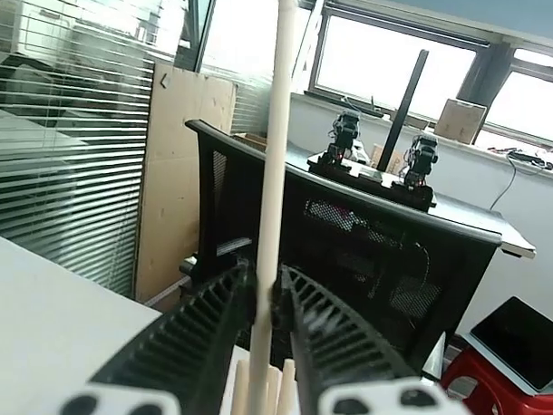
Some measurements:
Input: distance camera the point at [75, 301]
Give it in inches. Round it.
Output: 17
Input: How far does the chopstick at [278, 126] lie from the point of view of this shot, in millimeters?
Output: 126
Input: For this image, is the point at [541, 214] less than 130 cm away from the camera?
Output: no
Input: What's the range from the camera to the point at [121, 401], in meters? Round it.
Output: 0.07
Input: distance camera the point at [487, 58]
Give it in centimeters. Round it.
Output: 198
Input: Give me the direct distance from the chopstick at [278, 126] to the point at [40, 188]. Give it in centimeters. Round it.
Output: 94
